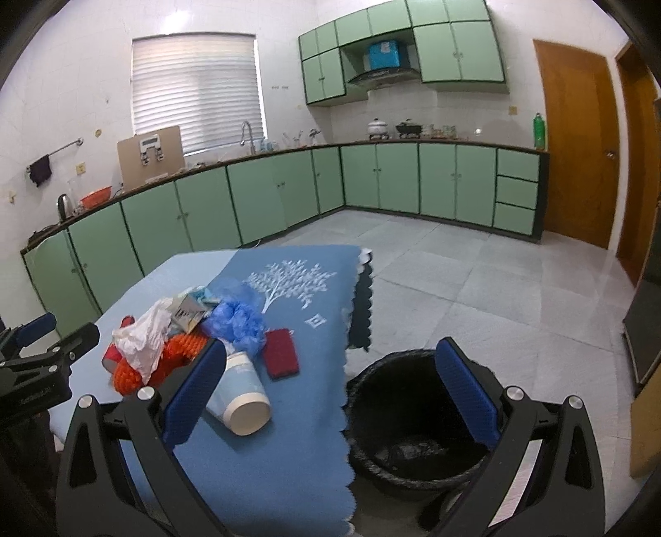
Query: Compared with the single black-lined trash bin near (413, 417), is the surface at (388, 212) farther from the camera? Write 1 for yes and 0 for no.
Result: 1
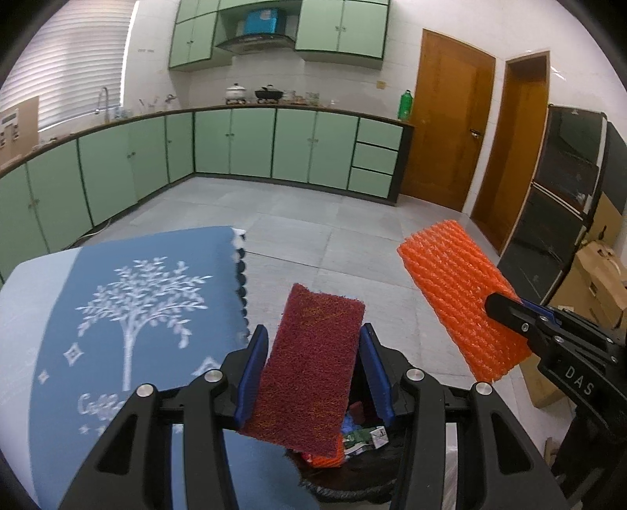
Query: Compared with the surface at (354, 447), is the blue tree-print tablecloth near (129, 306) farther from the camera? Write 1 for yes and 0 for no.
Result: 0
